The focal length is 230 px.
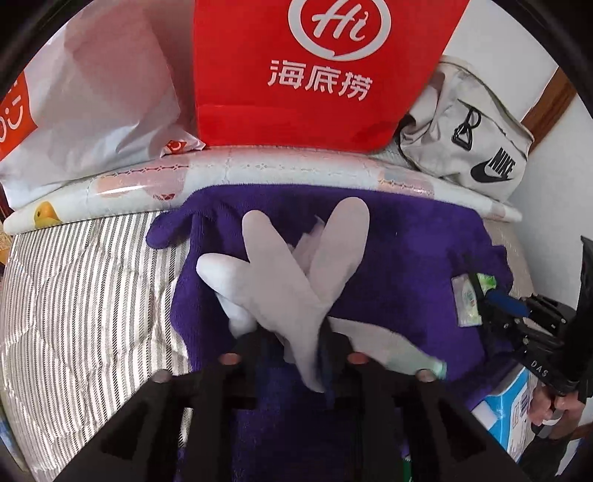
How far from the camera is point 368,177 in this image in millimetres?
188

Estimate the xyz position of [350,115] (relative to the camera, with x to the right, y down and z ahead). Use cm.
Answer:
(5.9, -14.5, 19.5)

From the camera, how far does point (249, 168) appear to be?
6.33 inches

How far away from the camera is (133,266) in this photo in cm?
14.9

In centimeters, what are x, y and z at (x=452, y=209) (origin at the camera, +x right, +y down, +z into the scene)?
(18.5, -5.6, 21.3)

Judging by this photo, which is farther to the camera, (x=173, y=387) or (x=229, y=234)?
(x=229, y=234)

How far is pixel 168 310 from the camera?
143 mm

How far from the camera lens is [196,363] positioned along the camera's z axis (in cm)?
10.5

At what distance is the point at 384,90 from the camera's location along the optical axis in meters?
0.167

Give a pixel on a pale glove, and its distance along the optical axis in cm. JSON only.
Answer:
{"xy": [292, 282], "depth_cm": 10.9}

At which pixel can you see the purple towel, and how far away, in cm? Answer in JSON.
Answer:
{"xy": [389, 237], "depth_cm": 20.3}

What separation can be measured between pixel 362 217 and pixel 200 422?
0.130 m

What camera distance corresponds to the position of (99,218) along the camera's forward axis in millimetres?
155

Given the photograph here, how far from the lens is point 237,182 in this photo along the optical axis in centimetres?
15.4

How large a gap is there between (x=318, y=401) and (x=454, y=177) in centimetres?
31.5

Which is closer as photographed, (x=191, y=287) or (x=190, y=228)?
(x=191, y=287)

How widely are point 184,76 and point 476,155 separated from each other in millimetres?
364

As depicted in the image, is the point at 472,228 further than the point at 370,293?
Yes
